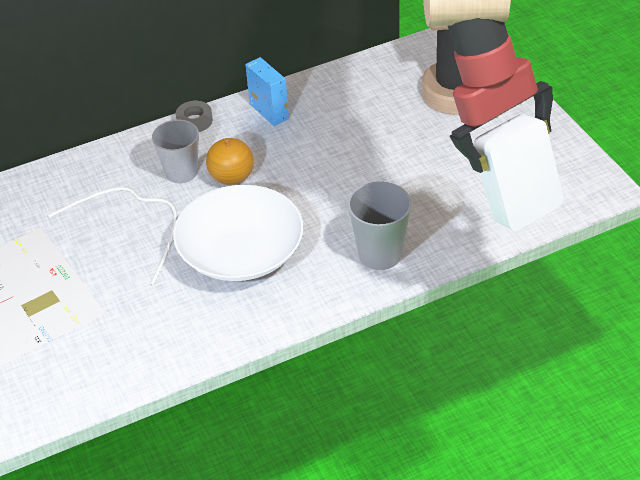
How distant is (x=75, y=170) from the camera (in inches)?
77.97

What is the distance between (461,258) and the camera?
71.44 inches

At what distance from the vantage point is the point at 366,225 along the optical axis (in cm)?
172.8

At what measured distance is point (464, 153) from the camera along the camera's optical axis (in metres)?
1.479

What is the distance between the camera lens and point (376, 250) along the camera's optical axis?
69.61 inches

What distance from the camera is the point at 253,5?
2.352m

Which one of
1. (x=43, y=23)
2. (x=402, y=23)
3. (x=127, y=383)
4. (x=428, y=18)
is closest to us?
(x=428, y=18)

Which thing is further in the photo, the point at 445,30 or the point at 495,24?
the point at 445,30

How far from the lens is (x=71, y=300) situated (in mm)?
1789

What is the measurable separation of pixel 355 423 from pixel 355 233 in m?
0.772

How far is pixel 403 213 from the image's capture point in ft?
5.858

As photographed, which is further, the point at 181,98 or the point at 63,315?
the point at 181,98

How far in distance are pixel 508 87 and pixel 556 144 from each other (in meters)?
0.539

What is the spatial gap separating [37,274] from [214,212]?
0.891 feet

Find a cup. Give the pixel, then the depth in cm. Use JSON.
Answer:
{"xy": [379, 209], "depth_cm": 181.0}

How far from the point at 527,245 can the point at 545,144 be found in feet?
1.115

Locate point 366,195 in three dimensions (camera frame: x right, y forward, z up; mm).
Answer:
(66, 1790, 63)

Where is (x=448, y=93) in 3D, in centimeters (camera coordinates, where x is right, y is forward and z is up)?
(20.5, 201.9, 23.4)
